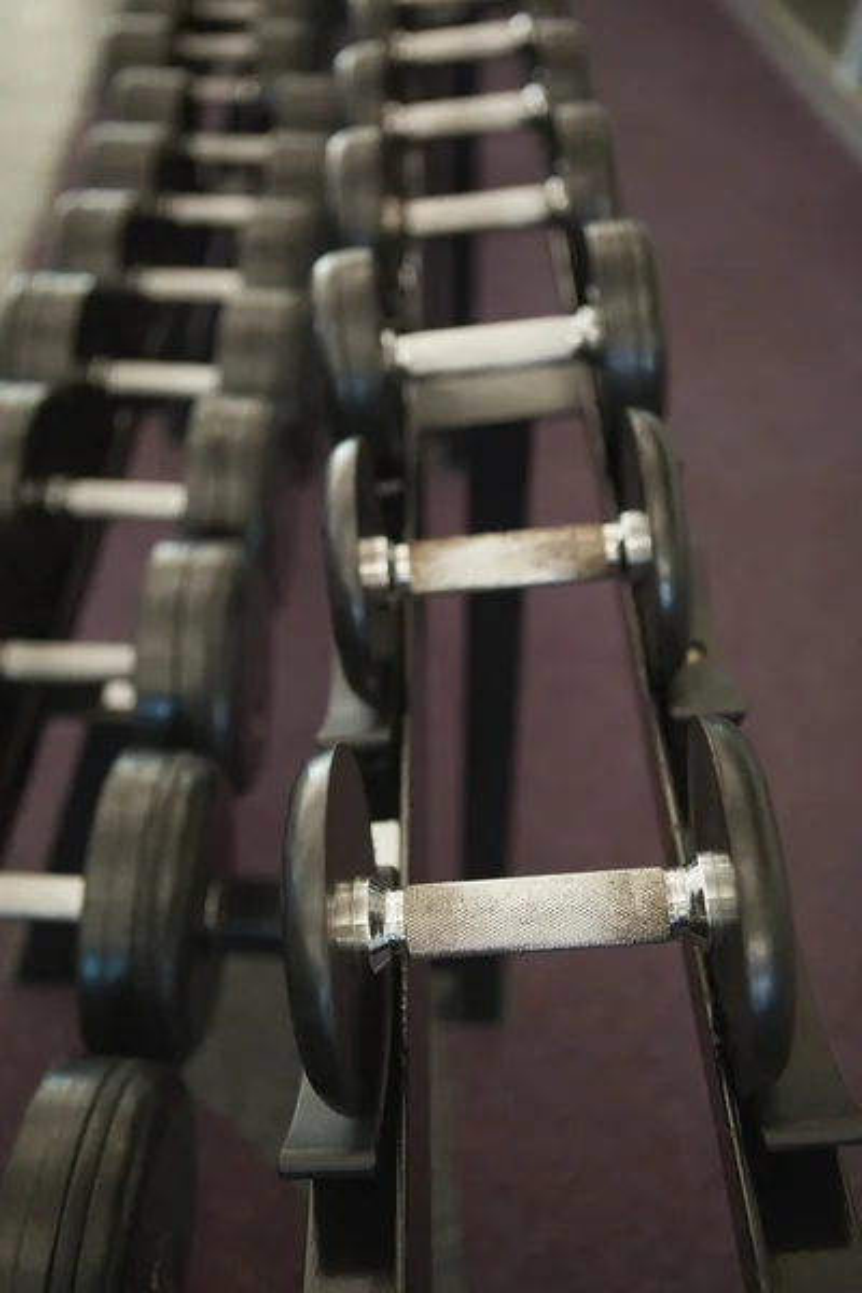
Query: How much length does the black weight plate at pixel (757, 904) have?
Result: ~16.6 cm
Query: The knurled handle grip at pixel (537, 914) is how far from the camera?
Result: ~89.2 cm
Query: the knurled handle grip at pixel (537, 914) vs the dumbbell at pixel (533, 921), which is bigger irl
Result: the dumbbell
